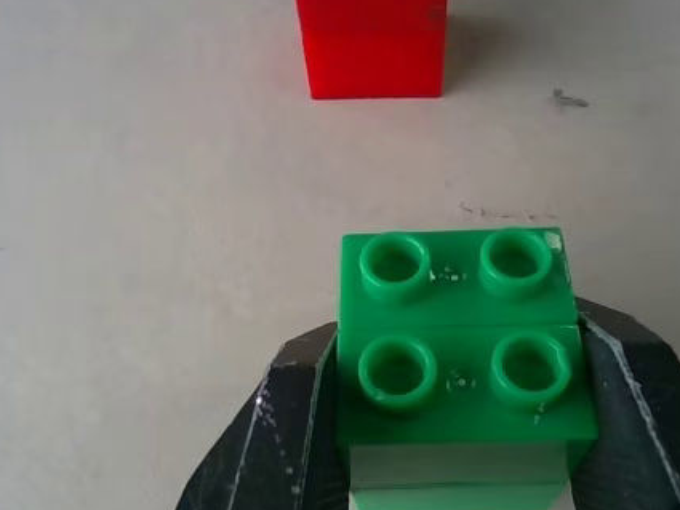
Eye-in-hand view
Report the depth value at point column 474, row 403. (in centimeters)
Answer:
~7.7 centimeters
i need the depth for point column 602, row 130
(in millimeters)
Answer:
~132 millimeters
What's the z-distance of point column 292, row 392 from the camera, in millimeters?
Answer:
~74 millimeters
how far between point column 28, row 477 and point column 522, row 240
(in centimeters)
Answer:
~9.1 centimeters
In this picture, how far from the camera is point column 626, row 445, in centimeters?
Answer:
~6.6 centimeters
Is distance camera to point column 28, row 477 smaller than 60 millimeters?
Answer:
No
